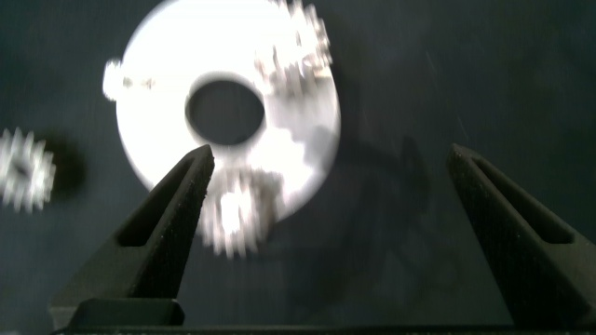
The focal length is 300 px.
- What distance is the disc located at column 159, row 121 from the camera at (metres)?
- ~0.186 meters.
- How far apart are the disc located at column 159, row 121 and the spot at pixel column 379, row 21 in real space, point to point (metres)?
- ~0.144 meters.
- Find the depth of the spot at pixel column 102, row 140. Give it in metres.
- ~0.200 meters.
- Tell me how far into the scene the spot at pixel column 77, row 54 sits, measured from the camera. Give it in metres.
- ~0.189 meters.
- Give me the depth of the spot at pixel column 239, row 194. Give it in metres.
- ~0.179 meters.
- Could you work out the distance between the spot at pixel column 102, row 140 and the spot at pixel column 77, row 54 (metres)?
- ~0.055 meters.
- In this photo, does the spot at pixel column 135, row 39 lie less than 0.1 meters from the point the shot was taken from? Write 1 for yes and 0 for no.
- 0
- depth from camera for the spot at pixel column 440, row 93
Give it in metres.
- ~0.179 meters.
